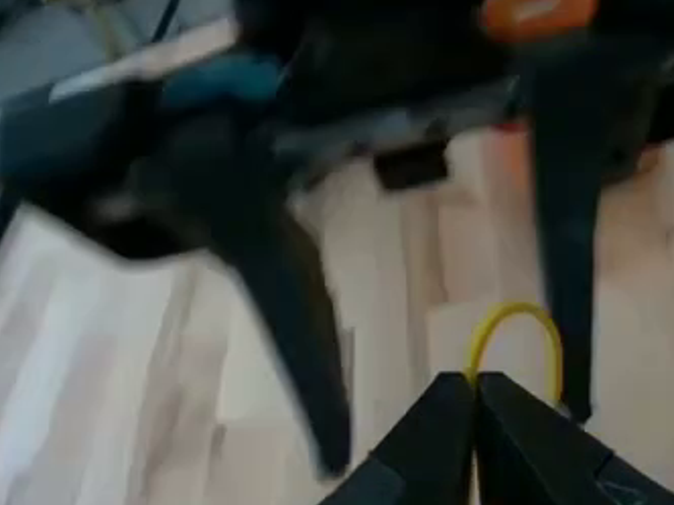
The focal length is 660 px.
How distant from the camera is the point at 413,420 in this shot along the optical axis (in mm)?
84

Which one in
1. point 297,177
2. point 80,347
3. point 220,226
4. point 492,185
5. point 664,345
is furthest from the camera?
point 80,347

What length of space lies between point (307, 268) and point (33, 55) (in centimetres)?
392.8

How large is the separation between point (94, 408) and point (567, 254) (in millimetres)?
377

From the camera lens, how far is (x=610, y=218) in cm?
35.1

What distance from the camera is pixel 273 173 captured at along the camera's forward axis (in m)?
0.17

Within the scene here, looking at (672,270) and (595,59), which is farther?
(672,270)

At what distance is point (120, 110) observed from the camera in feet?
0.53

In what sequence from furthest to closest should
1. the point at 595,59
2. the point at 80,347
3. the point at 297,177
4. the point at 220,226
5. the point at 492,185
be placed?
1. the point at 80,347
2. the point at 492,185
3. the point at 297,177
4. the point at 220,226
5. the point at 595,59

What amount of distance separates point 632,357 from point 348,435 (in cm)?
20.6

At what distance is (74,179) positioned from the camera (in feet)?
0.53

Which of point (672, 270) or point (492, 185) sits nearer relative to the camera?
point (672, 270)

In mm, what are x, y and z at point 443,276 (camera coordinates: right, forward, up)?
(62, 377, -14)

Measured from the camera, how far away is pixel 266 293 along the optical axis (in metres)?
0.15

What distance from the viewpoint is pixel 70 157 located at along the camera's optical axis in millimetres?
161

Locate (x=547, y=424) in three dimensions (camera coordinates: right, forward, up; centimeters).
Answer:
(2.7, 8.0, -2.2)

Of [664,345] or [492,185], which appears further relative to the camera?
[492,185]

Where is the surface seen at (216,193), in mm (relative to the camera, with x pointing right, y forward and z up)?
(-27, 152, 13)

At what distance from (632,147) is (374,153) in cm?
6.5

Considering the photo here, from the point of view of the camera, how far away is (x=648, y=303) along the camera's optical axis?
1.008ft

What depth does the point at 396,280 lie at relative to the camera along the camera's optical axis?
39.1 centimetres

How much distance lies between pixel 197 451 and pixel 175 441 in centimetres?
2.0

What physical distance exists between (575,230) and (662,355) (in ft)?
0.62
